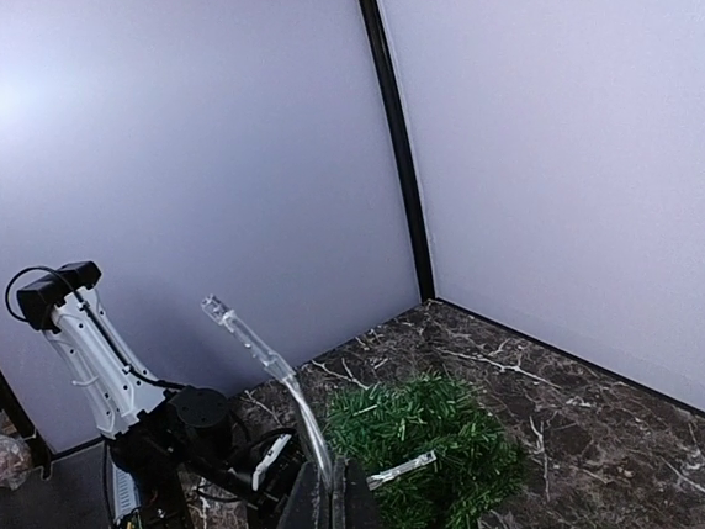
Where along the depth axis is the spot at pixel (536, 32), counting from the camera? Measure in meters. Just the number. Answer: 0.574
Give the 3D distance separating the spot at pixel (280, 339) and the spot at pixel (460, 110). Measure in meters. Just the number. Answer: 0.628
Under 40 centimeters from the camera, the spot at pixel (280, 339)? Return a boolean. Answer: False
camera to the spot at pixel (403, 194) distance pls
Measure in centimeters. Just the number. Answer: 102.7
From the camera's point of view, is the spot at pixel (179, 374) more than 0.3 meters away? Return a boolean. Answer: True
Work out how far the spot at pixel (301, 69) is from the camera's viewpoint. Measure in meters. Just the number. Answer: 0.825
